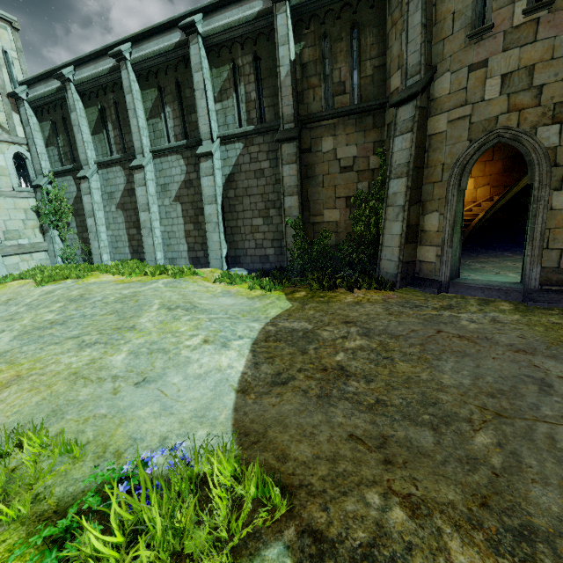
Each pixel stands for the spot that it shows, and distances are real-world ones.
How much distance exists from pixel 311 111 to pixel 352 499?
37.8 ft

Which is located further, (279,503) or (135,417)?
(135,417)

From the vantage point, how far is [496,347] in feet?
15.1

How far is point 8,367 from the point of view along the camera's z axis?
4.41 meters

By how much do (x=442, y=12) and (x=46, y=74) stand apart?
17724 mm

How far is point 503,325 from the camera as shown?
18.1ft

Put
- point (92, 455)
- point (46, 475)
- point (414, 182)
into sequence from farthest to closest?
1. point (414, 182)
2. point (92, 455)
3. point (46, 475)

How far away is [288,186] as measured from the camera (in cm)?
1063

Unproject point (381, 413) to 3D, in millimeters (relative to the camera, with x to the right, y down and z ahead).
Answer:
(1192, 1570, 3361)

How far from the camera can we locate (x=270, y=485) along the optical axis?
2.13m

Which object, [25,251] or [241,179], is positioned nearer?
[241,179]

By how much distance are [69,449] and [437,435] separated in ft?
12.3

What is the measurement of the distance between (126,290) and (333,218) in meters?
7.67

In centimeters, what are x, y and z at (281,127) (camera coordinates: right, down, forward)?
(-2, -574, 1052)

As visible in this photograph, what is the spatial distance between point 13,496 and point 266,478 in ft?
6.69

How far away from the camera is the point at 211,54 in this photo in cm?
1117

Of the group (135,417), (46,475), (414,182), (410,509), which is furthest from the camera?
(414,182)

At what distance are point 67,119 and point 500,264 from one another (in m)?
21.2

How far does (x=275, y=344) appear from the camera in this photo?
5074 mm

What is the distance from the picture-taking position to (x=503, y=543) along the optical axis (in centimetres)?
193

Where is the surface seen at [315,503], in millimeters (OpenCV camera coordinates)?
(254, 1666, 2111)

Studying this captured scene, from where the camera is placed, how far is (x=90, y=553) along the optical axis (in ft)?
5.51

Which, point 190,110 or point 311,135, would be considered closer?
point 311,135
